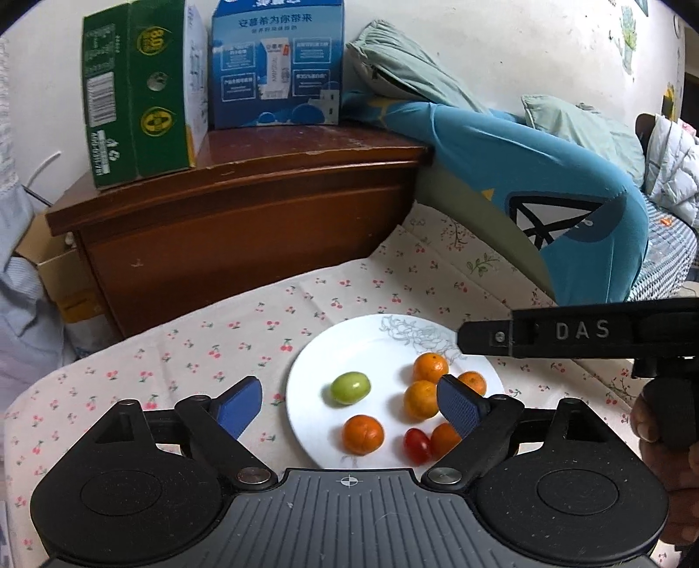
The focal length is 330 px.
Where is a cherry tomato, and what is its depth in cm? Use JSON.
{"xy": [416, 442], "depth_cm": 23.7}
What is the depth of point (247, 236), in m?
0.38
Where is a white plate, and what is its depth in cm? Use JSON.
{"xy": [379, 346], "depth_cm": 33.8}
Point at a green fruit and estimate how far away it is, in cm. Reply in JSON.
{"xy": [350, 387], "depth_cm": 27.2}
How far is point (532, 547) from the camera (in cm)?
3.6
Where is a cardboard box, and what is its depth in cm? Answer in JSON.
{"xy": [125, 75], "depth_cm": 19.7}
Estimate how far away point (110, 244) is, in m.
0.29
